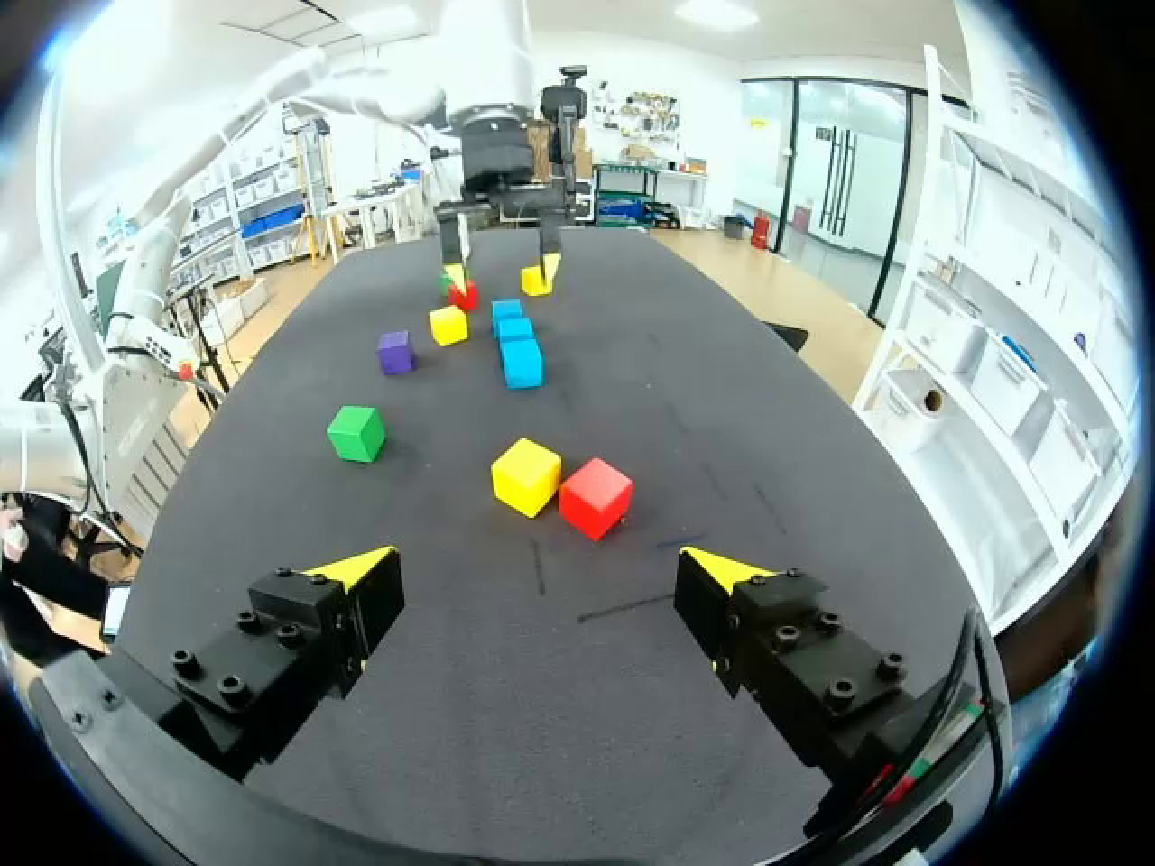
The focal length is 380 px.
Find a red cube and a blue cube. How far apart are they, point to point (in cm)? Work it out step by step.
Red cube: at (596, 495), depth ~ 20.3 cm
Blue cube: at (518, 352), depth ~ 31.7 cm
Gap in the image plane ~ 11.0 cm
Depth gap = 31.7 - 20.3 = 11.4 cm
Distance = sqrt(gap in the image plane**2 + depth gap**2) = sqrt(11.0**2 + 11.4**2) = 15.8 cm
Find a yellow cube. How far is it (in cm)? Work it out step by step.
Position in the image: (527, 473)
Edge pixels: (507, 505), (543, 448)
Apparent size = sqrt((543 - 507)**2 + (505 - 448)**2) = 67 px
Physical size ~ 4.1 cm
Distance = focal length * physical size / apparent size = 380 * 4.1 / 67 = 23.3 cm
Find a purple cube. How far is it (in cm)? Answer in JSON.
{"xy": [394, 350], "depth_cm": 33.0}
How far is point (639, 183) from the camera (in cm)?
402.4
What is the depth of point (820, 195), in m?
2.89
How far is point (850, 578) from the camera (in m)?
0.18
